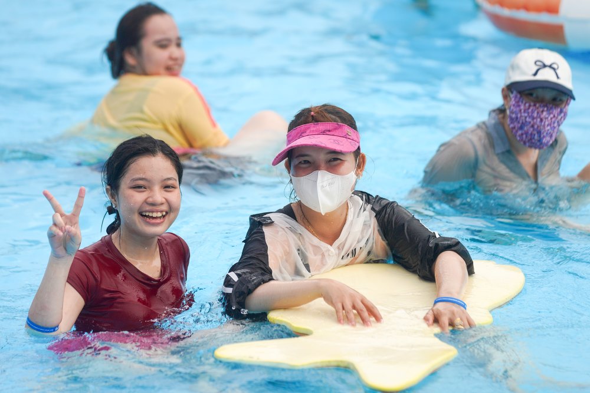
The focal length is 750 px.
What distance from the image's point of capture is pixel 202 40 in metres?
11.6

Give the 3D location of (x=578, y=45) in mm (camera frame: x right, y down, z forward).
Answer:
(3595, -1923, 9539)

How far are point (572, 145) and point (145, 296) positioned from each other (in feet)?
17.6

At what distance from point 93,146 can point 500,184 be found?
3.51 metres

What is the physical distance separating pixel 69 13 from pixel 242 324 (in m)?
10.6

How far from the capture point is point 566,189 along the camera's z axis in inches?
214

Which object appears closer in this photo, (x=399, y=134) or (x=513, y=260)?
(x=513, y=260)

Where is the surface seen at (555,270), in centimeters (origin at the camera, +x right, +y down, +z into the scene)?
(154, 44, 445)

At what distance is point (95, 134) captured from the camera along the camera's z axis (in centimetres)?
666

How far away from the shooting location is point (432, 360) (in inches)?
122

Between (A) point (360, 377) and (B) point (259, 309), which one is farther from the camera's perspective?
(B) point (259, 309)

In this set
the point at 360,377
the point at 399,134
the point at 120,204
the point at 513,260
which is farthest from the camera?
the point at 399,134

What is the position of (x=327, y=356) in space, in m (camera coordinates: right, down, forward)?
(0.14, 0.67, 3.12)

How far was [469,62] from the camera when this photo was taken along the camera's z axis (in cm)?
1037

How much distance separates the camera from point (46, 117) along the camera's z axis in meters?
8.62

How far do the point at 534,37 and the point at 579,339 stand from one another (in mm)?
7192

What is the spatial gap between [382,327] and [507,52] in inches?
317

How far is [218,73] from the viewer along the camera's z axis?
10.3m

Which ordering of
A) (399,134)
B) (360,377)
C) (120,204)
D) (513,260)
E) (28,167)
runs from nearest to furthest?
(360,377) < (120,204) < (513,260) < (28,167) < (399,134)

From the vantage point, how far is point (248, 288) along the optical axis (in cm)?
352

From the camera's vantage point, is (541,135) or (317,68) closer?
(541,135)

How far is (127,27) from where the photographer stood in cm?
645

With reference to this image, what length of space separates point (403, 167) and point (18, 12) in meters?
8.88
